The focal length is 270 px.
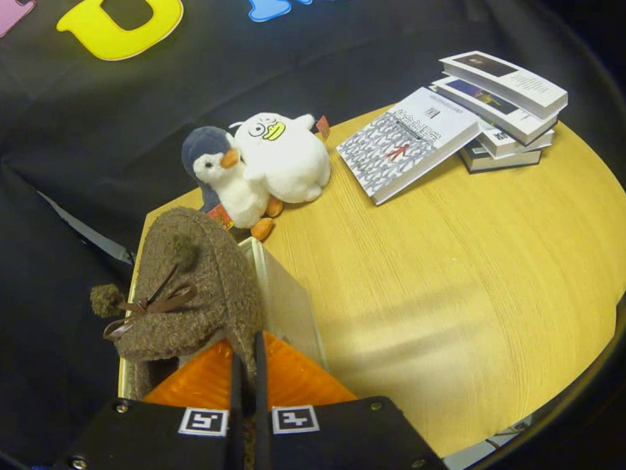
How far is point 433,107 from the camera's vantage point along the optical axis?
42.2 cm

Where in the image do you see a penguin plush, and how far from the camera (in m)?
[229, 182], 0.427 m

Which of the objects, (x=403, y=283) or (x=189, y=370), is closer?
(x=189, y=370)

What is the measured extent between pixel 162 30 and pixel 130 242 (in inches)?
34.49

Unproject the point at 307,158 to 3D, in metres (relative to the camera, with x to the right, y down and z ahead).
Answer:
(-0.004, -0.149, 0.450)

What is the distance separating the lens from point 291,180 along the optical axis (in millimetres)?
459

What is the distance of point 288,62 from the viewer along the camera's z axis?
0.575 meters

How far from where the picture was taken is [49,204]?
23.39 inches

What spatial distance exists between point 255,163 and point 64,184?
2.380 feet

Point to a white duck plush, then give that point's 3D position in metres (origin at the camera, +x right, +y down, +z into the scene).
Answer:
[287,155], at (-0.039, -0.150, 0.435)

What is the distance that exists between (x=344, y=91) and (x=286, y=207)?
1.498 ft

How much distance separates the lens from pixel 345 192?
494 mm

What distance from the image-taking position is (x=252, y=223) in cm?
48.7

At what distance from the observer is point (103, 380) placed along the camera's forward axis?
556mm

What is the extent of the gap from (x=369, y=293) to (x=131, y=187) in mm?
783

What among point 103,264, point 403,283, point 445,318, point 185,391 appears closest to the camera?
point 185,391

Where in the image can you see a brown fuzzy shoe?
[196, 285]

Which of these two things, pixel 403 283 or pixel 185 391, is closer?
pixel 185 391

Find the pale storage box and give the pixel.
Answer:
[287, 299]

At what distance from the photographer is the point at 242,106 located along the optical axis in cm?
64.3

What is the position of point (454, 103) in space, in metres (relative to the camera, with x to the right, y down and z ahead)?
(0.273, -0.258, 0.391)
